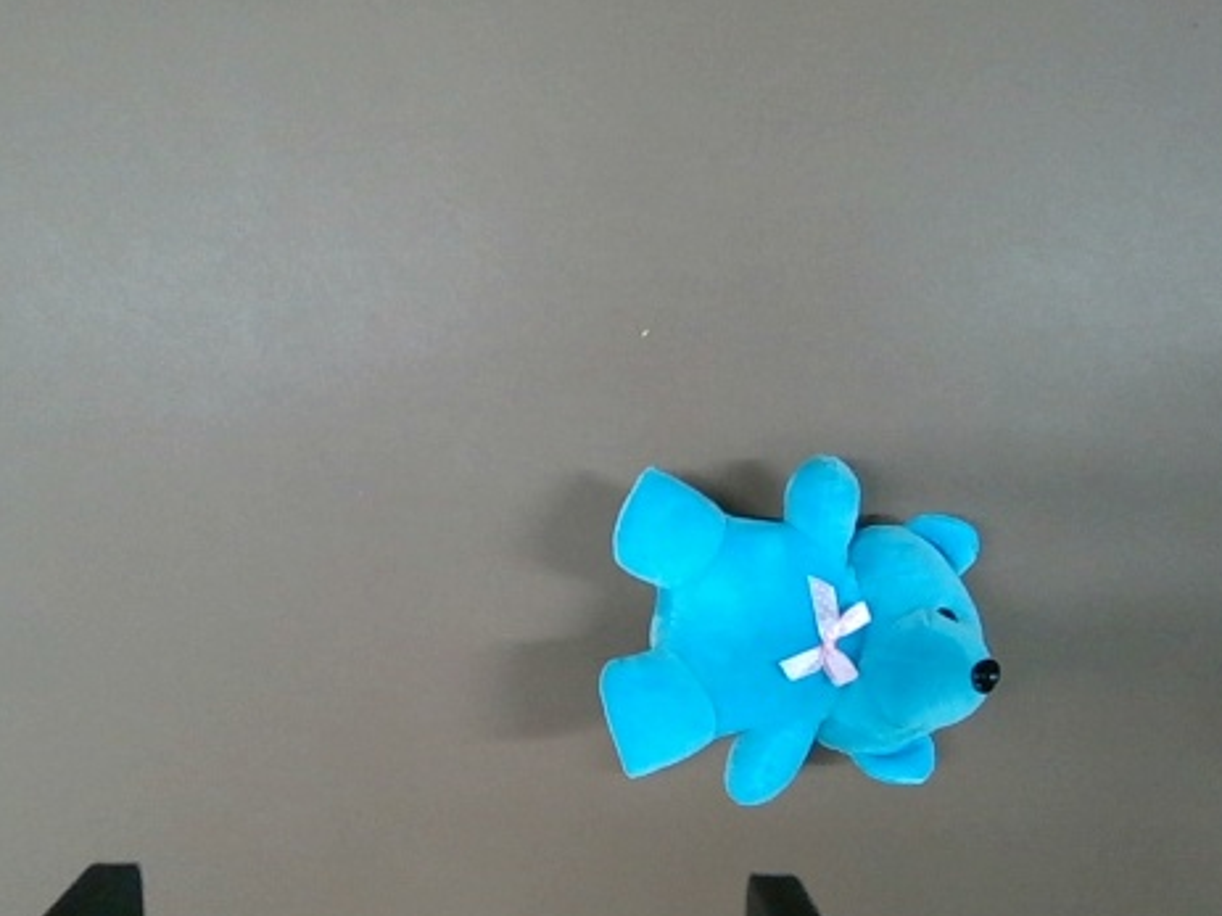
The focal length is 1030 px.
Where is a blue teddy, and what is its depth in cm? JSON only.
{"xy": [814, 626], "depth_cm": 50.8}
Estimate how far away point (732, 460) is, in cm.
53.2
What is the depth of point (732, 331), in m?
0.521
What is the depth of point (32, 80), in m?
0.517
